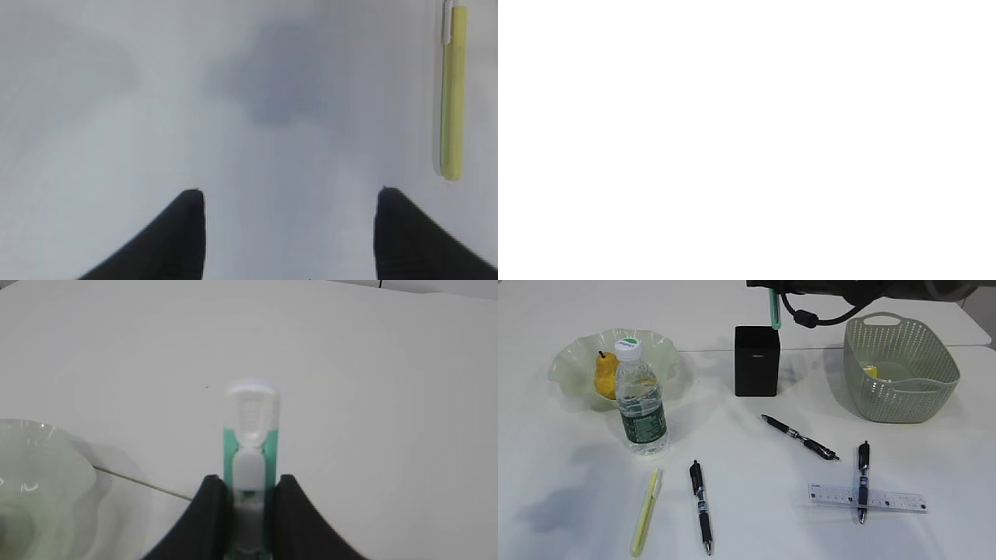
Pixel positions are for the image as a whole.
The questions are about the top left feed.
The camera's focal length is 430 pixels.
Can you see if the yellow knife seen at (452, 85) is left of the fingertips?
(1) Yes (2) No
(2) No
How much approach distance remains between the fingertips and the yellow knife seen at (452, 85)?
(1) 392 millimeters (2) 181 millimeters
(2) 181 millimeters
